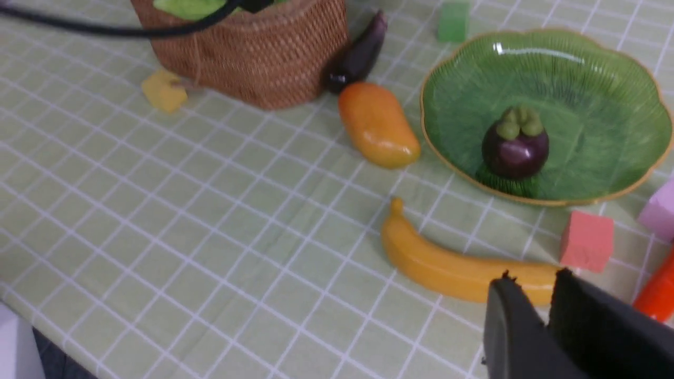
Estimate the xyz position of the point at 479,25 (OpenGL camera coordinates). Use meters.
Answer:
(0.183, 0.239, -0.663)

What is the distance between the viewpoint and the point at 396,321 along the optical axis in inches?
16.96

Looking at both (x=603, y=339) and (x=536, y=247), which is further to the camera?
(x=536, y=247)

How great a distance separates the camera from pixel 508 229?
18.63 inches

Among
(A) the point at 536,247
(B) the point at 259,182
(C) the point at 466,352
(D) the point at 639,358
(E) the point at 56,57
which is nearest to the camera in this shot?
(D) the point at 639,358

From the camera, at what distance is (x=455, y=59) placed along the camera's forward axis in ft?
1.870

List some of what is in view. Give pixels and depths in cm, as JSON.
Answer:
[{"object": "banana", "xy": [448, 266], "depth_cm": 42.0}]

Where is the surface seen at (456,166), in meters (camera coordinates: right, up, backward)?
(0.118, 0.034, -0.513)

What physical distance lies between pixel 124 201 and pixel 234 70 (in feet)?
0.648

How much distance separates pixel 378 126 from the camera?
497 mm

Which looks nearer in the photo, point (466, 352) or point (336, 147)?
point (466, 352)

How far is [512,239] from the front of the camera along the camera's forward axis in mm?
466

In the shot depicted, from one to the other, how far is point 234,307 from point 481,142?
317 mm

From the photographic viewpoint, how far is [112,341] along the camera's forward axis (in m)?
0.447

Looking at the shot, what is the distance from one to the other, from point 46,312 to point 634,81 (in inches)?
25.87

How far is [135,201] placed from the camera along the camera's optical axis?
21.39 inches

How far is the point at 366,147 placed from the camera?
50.0cm

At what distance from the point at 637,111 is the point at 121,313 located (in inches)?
22.58
